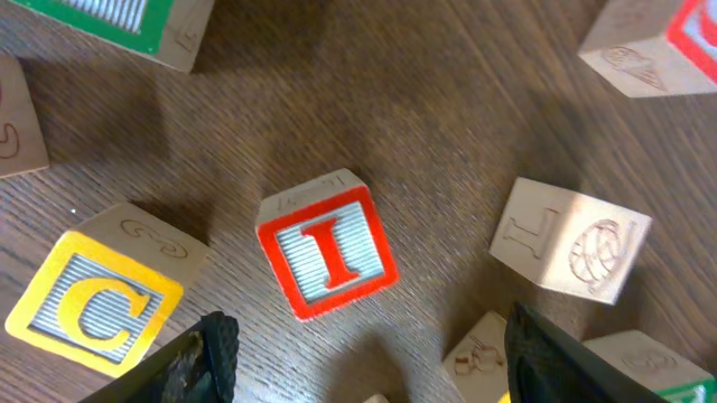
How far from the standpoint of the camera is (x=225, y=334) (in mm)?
86

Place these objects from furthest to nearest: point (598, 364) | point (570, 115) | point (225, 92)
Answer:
point (570, 115) > point (225, 92) > point (598, 364)

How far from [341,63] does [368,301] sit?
0.084 metres

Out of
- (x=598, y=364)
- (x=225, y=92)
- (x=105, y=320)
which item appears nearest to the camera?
(x=598, y=364)

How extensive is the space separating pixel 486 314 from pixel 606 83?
10.0cm

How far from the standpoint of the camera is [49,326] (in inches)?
3.40

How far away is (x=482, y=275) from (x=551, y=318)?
0.042 m

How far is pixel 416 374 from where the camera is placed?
5.76 inches

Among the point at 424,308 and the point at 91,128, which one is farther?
the point at 424,308

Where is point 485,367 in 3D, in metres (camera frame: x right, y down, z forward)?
(0.044, 0.058, 0.127)

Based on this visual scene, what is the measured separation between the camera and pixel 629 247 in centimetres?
11.8

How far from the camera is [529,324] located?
80 millimetres

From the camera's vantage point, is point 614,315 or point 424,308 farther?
point 614,315

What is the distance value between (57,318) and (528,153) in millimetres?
152

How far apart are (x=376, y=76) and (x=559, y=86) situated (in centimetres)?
7.0

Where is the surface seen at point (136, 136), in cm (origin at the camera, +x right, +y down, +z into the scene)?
(-6.7, -2.0, 10.9)

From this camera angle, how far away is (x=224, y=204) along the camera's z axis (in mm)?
118

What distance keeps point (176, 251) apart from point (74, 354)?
33 millimetres

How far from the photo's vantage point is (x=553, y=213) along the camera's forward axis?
11.3 centimetres

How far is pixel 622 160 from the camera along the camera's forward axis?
148mm

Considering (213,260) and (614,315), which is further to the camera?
(614,315)

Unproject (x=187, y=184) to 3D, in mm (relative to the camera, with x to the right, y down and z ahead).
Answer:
(-54, -6, 114)

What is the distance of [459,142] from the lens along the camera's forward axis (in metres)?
0.130
